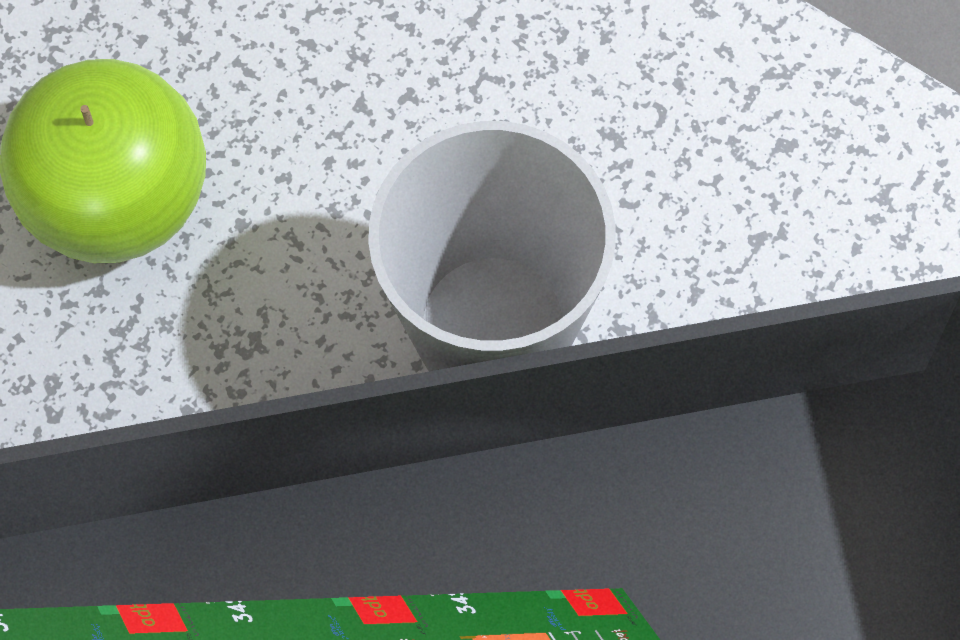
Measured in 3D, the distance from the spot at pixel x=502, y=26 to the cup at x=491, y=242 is 8.5 centimetres.
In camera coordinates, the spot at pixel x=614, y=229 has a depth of 76.1 centimetres.
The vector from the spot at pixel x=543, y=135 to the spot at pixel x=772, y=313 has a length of 8.6 centimetres.
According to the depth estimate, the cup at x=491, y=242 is 83.2 centimetres from the camera.
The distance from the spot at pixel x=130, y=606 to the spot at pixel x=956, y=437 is 26.6 centimetres.
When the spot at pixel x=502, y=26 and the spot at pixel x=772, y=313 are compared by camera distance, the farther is the spot at pixel x=502, y=26.
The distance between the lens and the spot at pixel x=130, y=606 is 69.1 centimetres.
